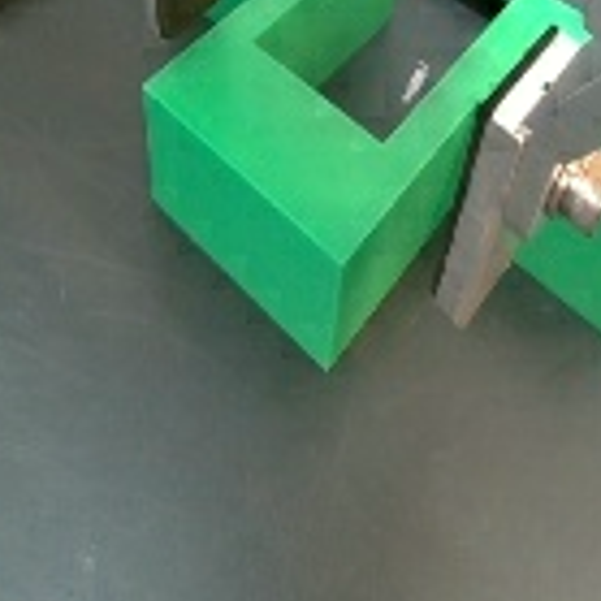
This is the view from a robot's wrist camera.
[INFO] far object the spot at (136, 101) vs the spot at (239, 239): The spot at (136, 101)
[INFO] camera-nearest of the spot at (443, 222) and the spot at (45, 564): The spot at (45, 564)
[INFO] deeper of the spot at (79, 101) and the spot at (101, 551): The spot at (79, 101)
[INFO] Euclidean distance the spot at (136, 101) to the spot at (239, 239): 6.2 centimeters
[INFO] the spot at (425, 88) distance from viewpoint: 21.3 centimeters
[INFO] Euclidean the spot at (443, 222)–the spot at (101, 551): 10.8 centimeters
